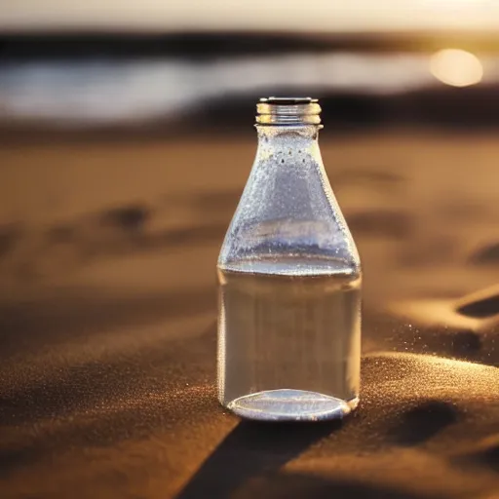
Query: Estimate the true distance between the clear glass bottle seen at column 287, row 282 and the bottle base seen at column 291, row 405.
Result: 2.6 inches
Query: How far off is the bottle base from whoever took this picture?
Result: 32.8 inches
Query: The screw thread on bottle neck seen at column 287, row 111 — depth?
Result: 32.5 inches
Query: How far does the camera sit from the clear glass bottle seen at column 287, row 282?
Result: 33.2 inches
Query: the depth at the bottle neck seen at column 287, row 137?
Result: 32.9 inches
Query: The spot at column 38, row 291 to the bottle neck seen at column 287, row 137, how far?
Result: 14.5 inches
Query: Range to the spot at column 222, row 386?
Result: 33.6 inches
